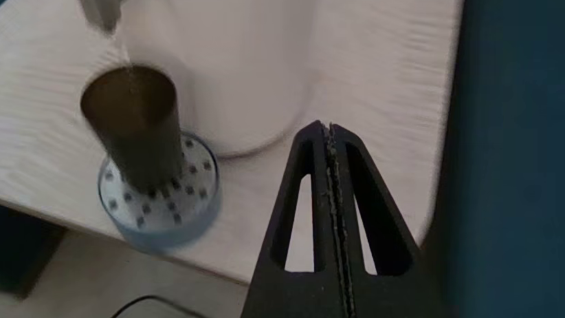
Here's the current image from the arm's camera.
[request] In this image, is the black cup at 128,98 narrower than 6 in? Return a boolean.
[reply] true
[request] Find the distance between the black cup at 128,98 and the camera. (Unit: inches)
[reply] 15.1 in
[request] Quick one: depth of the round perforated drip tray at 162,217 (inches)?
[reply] 16.7 in
